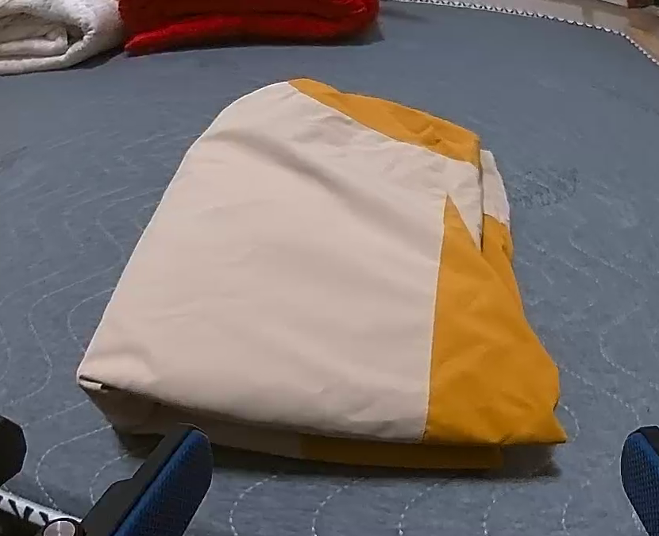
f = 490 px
Input: How far is the surface at (606, 42) from me, looking through this camera? (in millimeters)
Output: 1113 mm
Input: depth from camera for the surface at (548, 291)
(in millimeters)
Output: 399 mm
Input: Between the surface at (548, 291) and the surface at (79, 483), how far is it? (in millimeters)
Output: 407 mm
Input: Estimate the camera's range to the surface at (143, 332). (in millimeters)
Output: 275 mm
Input: From the camera, how far is the surface at (76, 483)? (in millimeters)
Output: 280 mm
Input: how far is the surface at (514, 303) from the surface at (483, 337) in real life
(in millimeters)
Output: 40 mm
Input: What is the depth value of the surface at (514, 303)? (in millimeters)
Output: 296 mm
